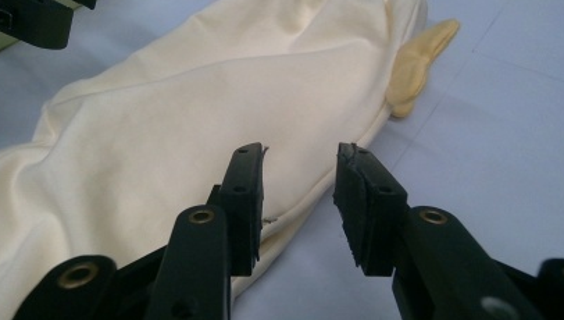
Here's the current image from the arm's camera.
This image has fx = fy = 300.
I'd like to know the distance between the spot at pixel (88, 113) and the spot at pixel (164, 24). I need it in centimeters. A rough figure will do.
15 cm
In this image, which is closer: the spot at pixel (274, 157) or the spot at pixel (245, 153)?
the spot at pixel (245, 153)
what is distance of the spot at pixel (484, 11) to the camera
I need it in centimeters. A rough figure will do.
23 cm
Give me the range from the camera to the spot at pixel (275, 180). I need it in centimeters. A rough figure will do.
13 cm
which of the spot at pixel (164, 24) and the spot at pixel (99, 139) does the camera see from farther away
the spot at pixel (164, 24)
Can you measure the spot at pixel (99, 139) to the spot at pixel (484, 11) in centimeters? A rough figure will do.
27 cm
